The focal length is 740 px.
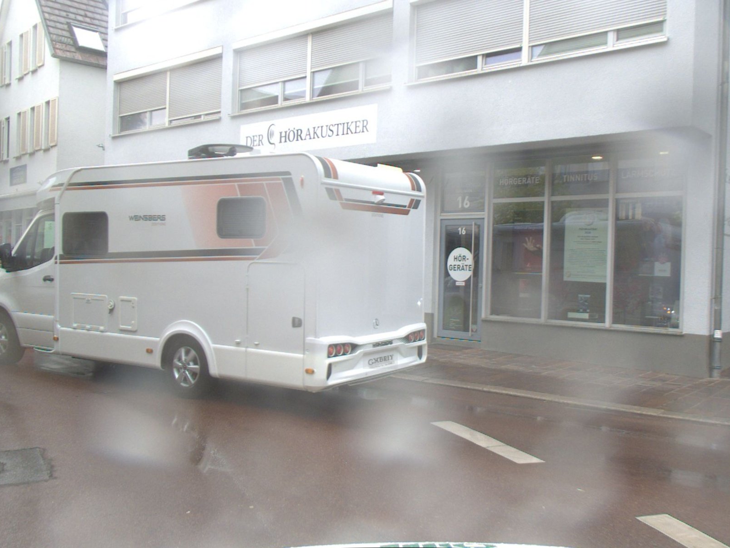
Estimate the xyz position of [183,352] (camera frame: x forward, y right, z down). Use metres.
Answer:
(8.69, -2.11, 0.88)

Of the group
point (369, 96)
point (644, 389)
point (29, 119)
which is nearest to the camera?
point (644, 389)

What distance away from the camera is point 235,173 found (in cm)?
807

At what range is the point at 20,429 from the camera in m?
10.4

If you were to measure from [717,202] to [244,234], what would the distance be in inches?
280

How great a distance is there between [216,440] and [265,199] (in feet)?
8.53

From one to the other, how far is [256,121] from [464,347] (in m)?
6.65

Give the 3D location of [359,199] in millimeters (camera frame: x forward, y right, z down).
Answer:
(7504, -58, -720)

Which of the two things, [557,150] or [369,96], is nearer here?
[557,150]

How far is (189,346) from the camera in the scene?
339 inches

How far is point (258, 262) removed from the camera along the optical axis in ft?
26.1

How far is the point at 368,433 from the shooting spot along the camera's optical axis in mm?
7494

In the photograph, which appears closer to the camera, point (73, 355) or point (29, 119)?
point (73, 355)

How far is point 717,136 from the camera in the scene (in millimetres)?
10656

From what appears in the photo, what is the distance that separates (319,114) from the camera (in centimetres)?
1476

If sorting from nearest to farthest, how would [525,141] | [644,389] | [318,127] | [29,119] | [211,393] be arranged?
[211,393]
[644,389]
[525,141]
[318,127]
[29,119]

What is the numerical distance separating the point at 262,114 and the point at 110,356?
7910mm

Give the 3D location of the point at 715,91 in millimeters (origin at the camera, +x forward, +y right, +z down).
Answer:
(9777, 4754, -2359)

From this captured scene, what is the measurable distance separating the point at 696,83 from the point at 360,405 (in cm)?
625

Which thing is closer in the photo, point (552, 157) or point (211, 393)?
point (211, 393)

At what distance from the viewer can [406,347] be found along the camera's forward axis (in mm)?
8174

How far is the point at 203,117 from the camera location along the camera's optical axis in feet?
57.3

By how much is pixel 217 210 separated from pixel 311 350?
6.30 ft
